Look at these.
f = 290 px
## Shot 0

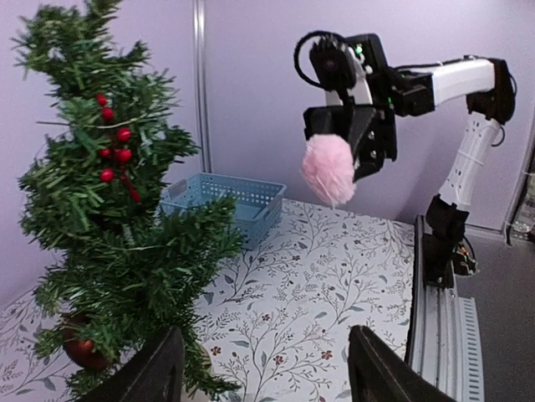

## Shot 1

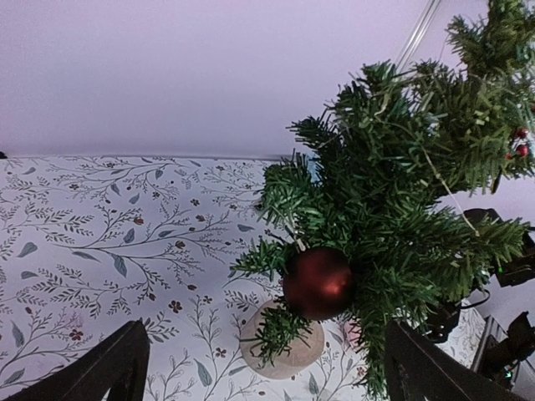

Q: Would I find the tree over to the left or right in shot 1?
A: right
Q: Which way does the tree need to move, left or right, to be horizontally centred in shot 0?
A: right
